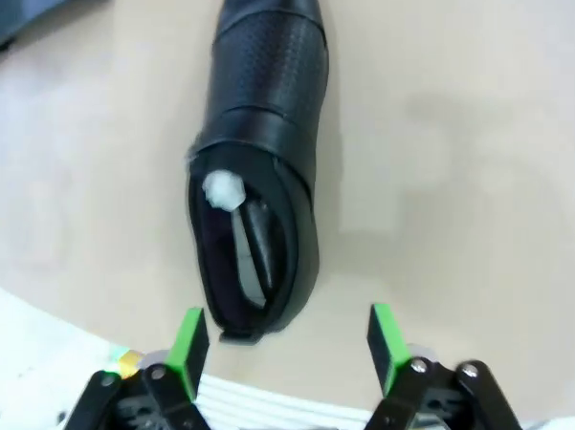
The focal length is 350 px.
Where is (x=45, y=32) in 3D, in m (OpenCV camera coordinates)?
(-0.297, -0.227, 0.309)

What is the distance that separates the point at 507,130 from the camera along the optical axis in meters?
0.20

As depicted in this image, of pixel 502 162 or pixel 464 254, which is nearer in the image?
pixel 502 162

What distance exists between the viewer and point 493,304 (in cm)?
23.5

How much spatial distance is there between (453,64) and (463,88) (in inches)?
0.71

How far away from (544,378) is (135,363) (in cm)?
58.3

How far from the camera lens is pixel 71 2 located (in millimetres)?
229

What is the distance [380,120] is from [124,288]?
0.31 meters

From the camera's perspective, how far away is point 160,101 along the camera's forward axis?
28.1 centimetres

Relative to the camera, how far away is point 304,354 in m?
0.30

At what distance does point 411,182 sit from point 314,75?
10.2 centimetres

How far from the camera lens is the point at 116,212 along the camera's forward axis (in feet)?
1.07

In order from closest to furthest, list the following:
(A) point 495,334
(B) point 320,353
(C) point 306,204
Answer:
(C) point 306,204
(A) point 495,334
(B) point 320,353

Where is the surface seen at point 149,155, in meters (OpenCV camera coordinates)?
(-0.126, -0.055, 0.298)

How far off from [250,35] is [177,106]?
109 millimetres

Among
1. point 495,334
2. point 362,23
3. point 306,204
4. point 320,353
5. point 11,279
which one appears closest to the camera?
point 306,204

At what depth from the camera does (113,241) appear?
0.34 meters

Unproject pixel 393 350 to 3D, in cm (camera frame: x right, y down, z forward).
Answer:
(3.6, 4.5, 10.7)

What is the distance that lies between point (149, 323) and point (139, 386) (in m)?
0.29

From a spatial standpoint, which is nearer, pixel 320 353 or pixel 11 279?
pixel 320 353

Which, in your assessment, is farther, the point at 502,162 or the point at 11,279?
the point at 11,279

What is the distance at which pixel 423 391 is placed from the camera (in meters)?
0.08

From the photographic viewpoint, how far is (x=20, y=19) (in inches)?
9.41
